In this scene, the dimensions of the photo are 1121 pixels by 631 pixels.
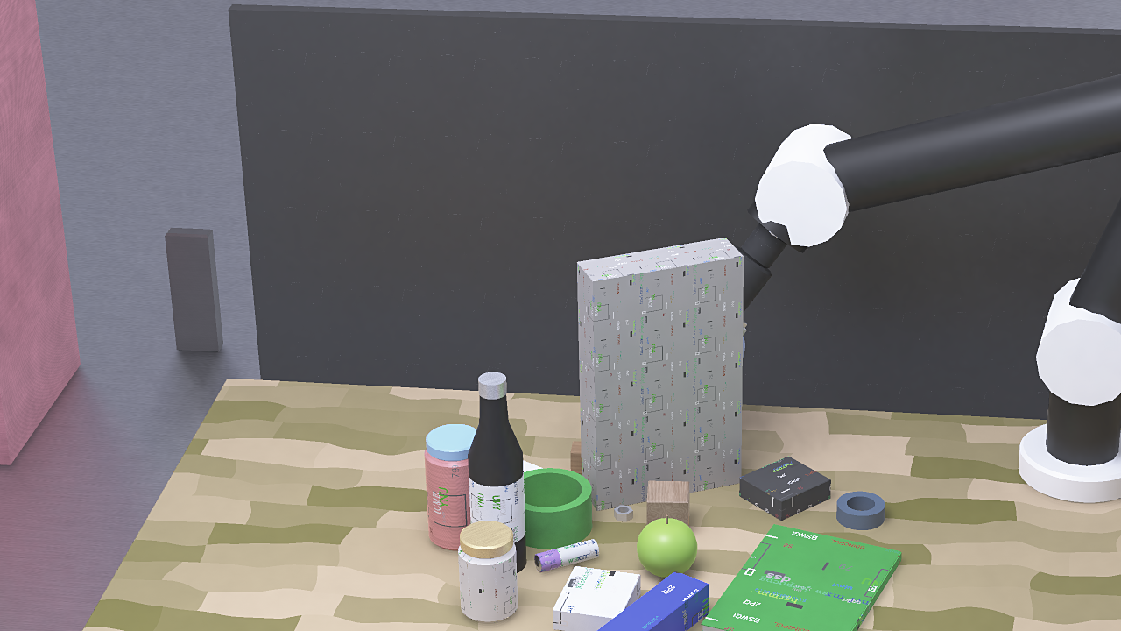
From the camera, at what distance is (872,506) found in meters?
2.787

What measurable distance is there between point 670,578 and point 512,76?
0.767 metres

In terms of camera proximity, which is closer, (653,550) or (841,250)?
(653,550)

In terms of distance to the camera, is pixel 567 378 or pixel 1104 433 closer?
pixel 1104 433

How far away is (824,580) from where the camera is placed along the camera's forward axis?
2.649 m

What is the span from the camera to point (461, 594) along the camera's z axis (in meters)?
2.610

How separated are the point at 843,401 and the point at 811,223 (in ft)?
1.408

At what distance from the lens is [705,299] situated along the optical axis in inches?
107.81

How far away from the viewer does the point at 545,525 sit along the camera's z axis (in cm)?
272.8

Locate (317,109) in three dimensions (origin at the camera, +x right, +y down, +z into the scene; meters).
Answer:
(-0.312, -0.264, 3.138)

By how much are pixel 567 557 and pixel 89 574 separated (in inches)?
55.36

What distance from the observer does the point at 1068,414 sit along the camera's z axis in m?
2.790

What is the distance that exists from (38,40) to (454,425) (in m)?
1.792

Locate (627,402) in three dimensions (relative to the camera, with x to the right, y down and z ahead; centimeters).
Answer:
(7.6, 9.8, 276.3)

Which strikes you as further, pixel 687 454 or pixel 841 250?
pixel 841 250

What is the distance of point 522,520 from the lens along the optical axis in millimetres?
2680

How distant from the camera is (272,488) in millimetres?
2876
